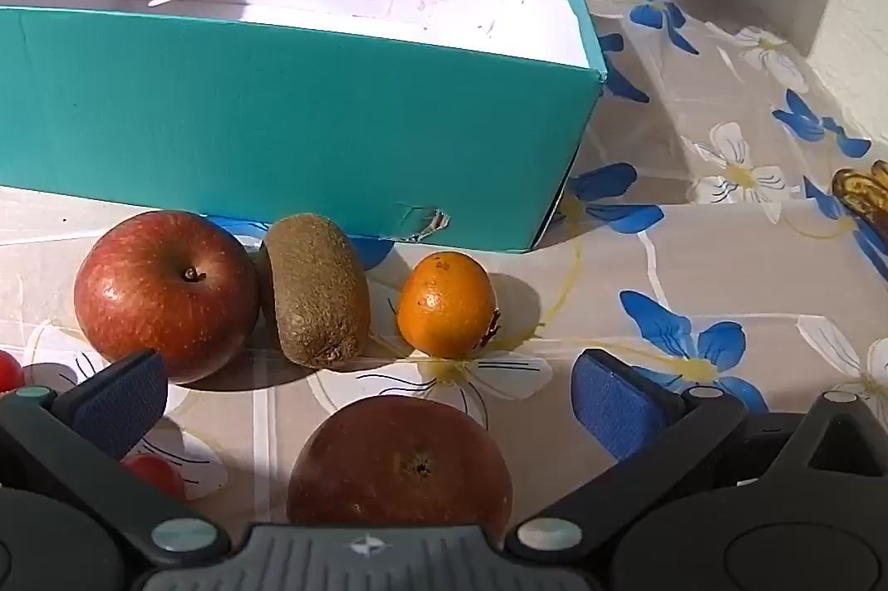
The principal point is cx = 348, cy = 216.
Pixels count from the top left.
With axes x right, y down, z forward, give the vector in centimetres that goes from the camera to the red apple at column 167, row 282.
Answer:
(-6.7, 2.6, 20.2)
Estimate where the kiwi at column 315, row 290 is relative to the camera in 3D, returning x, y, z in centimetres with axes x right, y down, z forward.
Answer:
(-1.9, 3.1, 22.9)
